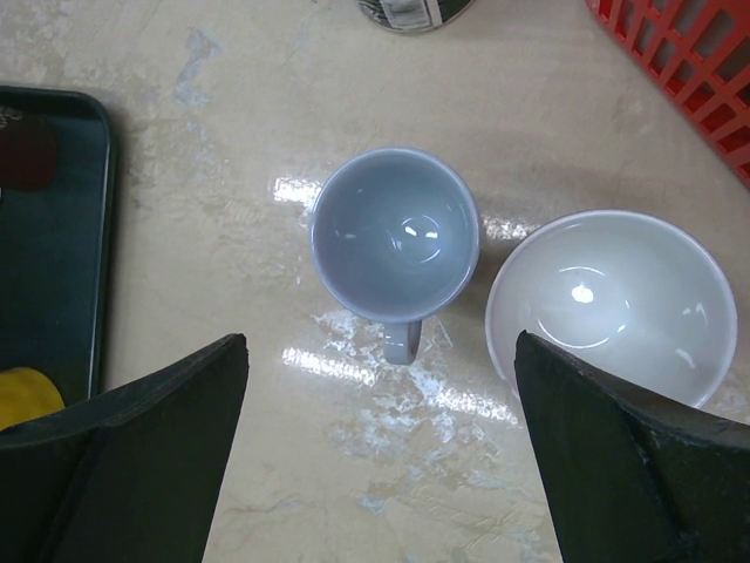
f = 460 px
Q1. The blue-grey mug: nearer than 8 cm to the end effector's fingertips?
A) Yes
B) No
A1. B

Q2. Is the dark can near 404,22 leftwards compared to the claw?
A) Yes
B) No
A2. B

Q3. What distance lies between the white bowl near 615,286 and the tips of the gripper?
A) 19.4 cm
B) 12.6 cm
A3. A

Q4. Would a 40 cm advance of the TCP along its approach vector fall short of the dark can near 404,22?
A) No
B) Yes
A4. A

